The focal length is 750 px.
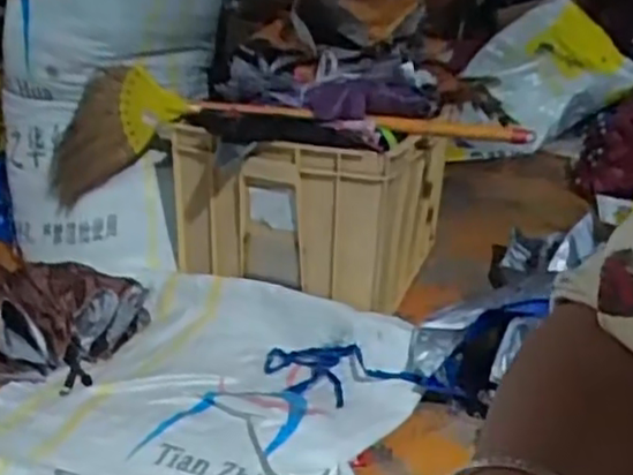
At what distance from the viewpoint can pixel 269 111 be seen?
4.316ft

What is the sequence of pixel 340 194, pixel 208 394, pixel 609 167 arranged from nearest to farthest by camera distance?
pixel 208 394 < pixel 340 194 < pixel 609 167

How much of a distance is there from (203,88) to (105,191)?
300 millimetres

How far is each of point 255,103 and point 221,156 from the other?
0.121 m

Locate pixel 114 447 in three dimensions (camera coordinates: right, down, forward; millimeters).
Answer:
(-285, 297, 1057)

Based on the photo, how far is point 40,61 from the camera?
142.3 cm

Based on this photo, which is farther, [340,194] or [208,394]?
[340,194]

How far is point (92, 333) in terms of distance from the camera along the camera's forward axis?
50.44 inches

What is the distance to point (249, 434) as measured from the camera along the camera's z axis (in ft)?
3.579

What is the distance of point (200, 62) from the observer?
5.106 feet

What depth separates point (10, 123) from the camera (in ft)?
5.048

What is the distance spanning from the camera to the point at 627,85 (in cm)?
231.2

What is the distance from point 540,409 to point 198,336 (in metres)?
1.107

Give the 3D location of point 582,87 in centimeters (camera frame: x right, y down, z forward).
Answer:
(84.1, -47.5, 240.1)

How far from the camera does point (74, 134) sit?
4.564 feet

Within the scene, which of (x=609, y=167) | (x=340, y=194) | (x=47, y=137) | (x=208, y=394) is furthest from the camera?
(x=609, y=167)

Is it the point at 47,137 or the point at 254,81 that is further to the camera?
the point at 47,137

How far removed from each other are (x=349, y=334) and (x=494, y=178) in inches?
40.76

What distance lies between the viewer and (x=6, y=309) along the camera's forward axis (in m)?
1.228

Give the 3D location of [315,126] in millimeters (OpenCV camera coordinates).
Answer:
(-2, -185, 1254)

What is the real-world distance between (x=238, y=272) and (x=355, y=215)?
24.1cm

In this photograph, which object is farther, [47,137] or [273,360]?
[47,137]

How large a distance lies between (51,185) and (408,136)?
689 mm
